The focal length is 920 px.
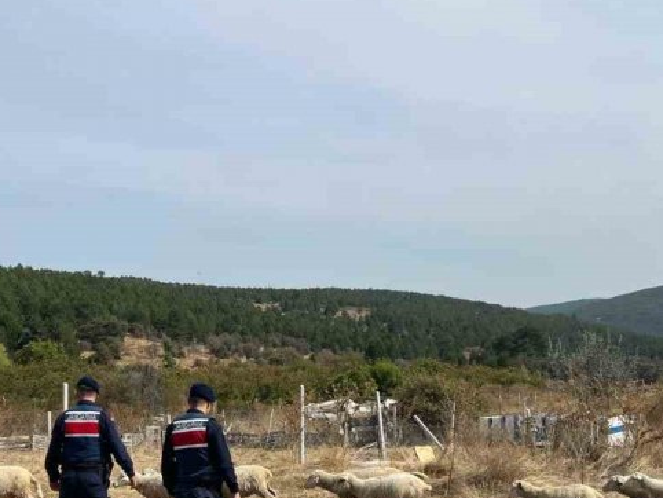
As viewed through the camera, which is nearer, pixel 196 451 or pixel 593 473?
pixel 196 451

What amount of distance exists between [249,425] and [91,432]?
2251 centimetres

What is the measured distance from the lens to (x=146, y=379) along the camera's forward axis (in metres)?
41.8

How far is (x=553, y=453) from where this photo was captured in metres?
18.3

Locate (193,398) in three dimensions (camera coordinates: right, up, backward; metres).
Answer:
(-1.18, -1.28, -7.74)

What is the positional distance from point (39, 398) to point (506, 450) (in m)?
26.2

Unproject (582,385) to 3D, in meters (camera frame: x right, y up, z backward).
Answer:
(5.04, -2.77, -18.26)

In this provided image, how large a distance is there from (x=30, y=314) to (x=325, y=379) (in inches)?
1504

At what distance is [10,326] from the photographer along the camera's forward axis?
72895 millimetres

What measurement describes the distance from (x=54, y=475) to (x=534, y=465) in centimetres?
1145

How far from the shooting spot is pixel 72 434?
828 cm

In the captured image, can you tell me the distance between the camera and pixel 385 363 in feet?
165

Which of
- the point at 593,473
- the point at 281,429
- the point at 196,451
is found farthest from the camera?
the point at 281,429

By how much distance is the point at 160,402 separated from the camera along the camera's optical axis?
37942 millimetres

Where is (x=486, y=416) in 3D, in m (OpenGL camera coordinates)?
(4.33, -4.70, -25.40)

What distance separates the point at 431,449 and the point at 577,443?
13.0 ft

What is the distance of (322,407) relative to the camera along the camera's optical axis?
1256 inches

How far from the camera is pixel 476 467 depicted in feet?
56.1

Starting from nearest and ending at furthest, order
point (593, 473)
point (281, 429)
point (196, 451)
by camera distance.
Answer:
1. point (196, 451)
2. point (593, 473)
3. point (281, 429)

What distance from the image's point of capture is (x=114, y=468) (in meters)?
18.3

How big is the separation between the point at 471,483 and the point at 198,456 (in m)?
10.1
